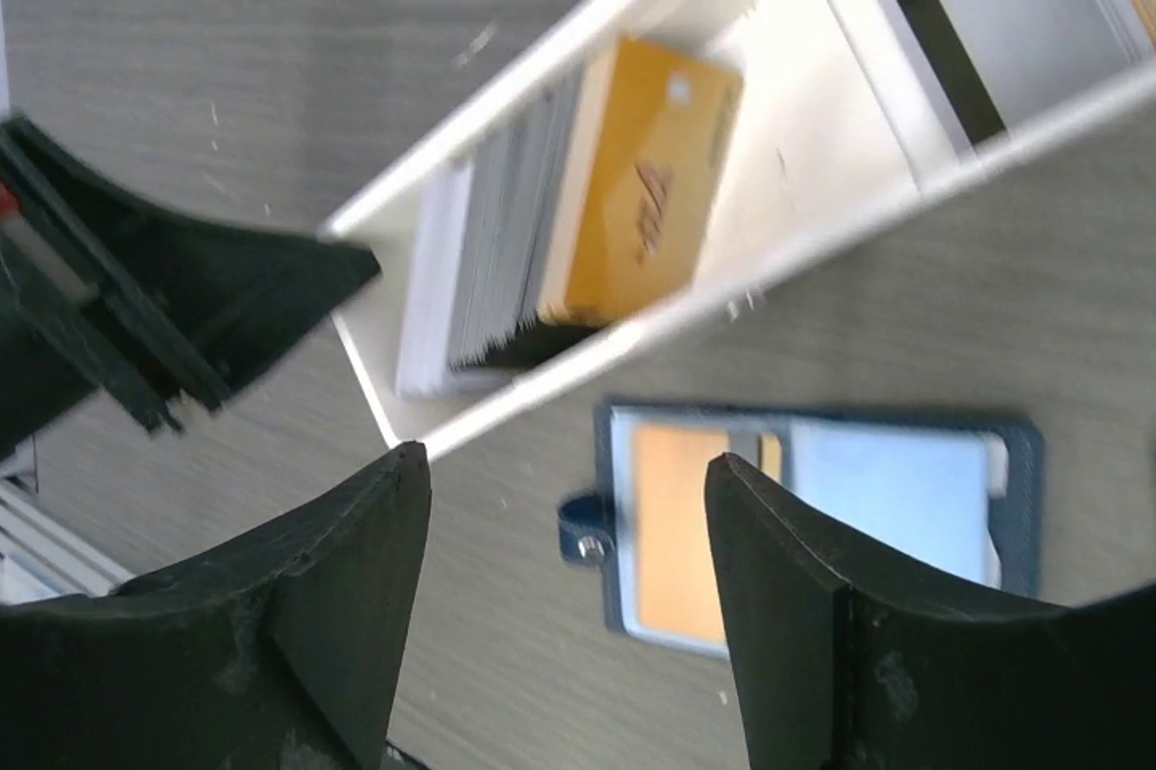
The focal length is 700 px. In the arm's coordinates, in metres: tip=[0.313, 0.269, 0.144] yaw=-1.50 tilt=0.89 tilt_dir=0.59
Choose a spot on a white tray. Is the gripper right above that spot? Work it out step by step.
White tray: pixel (843, 161)
Where the gripper would land: (752, 393)
Offset right in the picture ~ 0.029 m
Offset up in the picture ~ 0.081 m
Picture right, in the arm's axes = (cos(yaw), sin(yaw)) = (cos(-1.50), sin(-1.50)) = (0.071, -0.997)
Picture up, in the arm's axes = (-sin(yaw), cos(yaw)) = (0.997, 0.071)
Move = offset right * picture right + offset up * picture up = 0.029 * (0.071, -0.997) + 0.081 * (0.997, 0.071) = (0.083, -0.023) m
New position = tip + move = (0.313, 0.269) + (0.083, -0.023) = (0.396, 0.246) m
Distance to move = sqrt(0.083**2 + (-0.023)**2) = 0.086 m
Lined up (within 0.02 m)? 0.086 >= 0.02, so no
